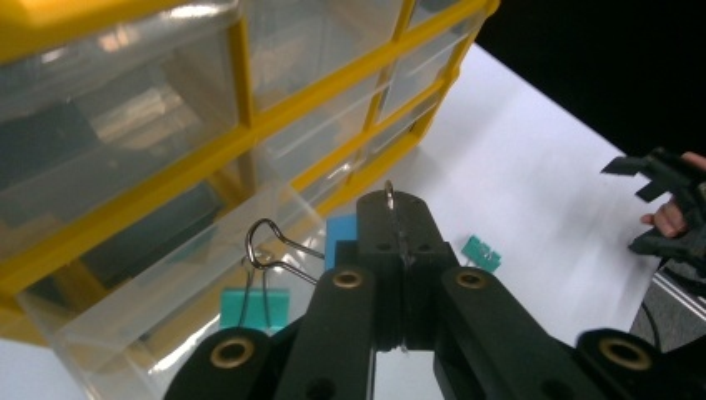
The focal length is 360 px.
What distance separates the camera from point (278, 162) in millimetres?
241

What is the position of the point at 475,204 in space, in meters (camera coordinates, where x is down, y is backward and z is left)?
(0.005, -0.458, -0.155)

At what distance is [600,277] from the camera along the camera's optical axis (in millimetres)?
442

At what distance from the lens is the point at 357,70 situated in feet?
0.736

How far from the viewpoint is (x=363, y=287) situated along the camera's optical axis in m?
0.070

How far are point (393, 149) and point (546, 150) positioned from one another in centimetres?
24.9

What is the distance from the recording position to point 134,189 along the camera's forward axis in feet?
0.518

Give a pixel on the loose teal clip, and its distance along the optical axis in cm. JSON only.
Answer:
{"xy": [482, 250], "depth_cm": 41.3}

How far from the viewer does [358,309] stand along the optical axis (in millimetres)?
64

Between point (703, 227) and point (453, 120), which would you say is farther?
point (453, 120)

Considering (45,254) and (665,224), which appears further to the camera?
(665,224)

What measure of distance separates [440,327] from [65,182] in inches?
5.52

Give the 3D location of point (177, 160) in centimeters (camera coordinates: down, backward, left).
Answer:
(-1.8, -16.8, 8.2)

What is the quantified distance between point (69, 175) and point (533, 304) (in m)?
0.434

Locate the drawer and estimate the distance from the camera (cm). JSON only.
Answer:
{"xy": [125, 334], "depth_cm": 16.9}

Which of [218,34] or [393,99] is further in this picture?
[393,99]

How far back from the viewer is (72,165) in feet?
0.426

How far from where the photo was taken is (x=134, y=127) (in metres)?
0.138

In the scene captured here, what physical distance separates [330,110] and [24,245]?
16.2cm

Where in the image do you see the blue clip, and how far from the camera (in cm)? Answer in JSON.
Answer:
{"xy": [340, 234], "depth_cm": 11.0}
